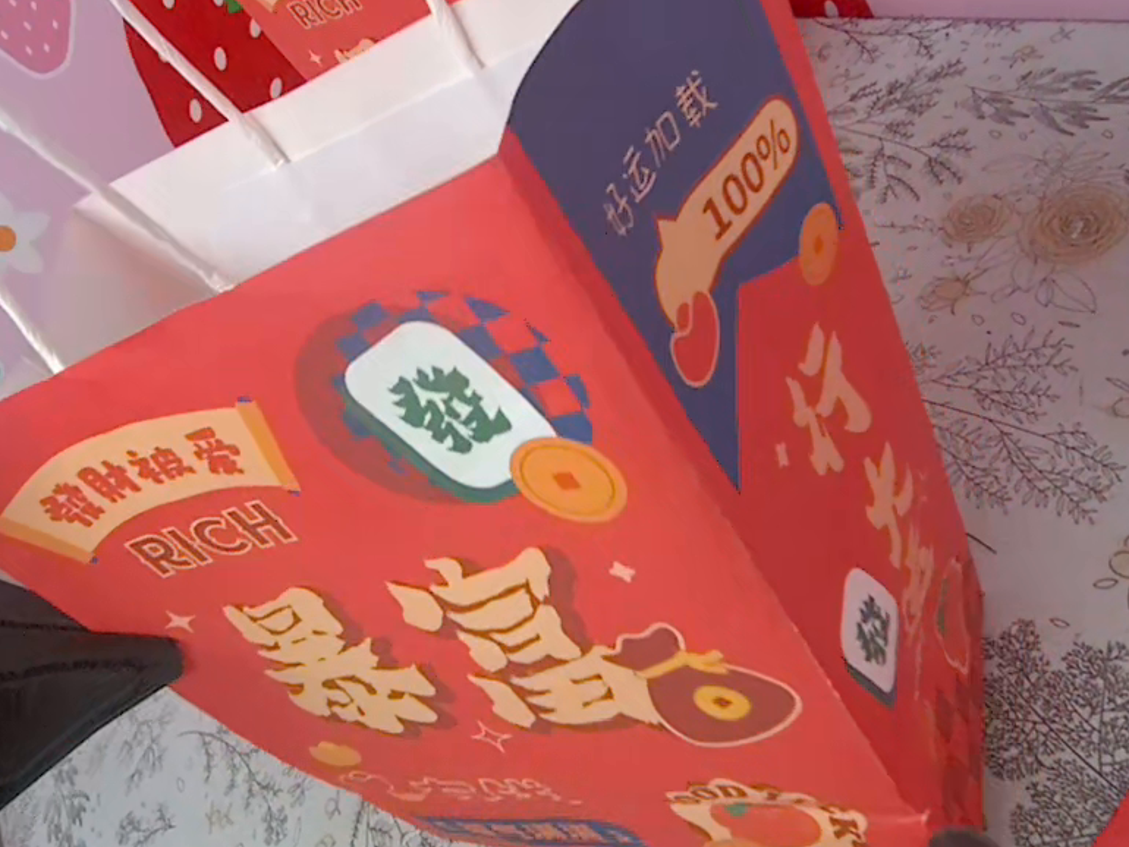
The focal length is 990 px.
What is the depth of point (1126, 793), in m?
0.296
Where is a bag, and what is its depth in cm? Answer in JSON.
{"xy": [486, 438], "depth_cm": 19.4}
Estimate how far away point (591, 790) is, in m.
0.313
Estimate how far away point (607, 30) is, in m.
0.168
